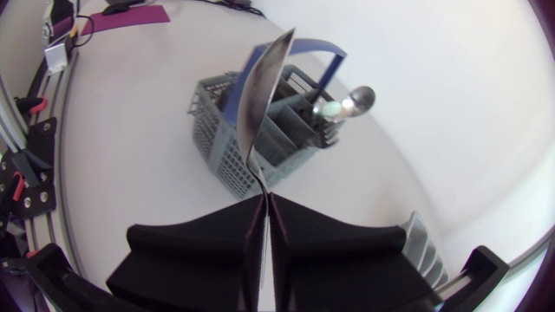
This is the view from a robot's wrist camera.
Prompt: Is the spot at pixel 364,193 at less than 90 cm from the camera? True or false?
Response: true

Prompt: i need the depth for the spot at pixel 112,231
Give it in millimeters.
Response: 179 mm, roughly.

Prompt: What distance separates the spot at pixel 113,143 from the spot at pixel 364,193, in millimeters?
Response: The distance is about 517 mm.

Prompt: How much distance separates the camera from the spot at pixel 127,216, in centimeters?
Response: It's roughly 20.2 cm from the lens.

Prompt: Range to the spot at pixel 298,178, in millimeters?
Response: About 364 mm from the camera.

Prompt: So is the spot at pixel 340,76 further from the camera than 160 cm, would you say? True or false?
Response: false

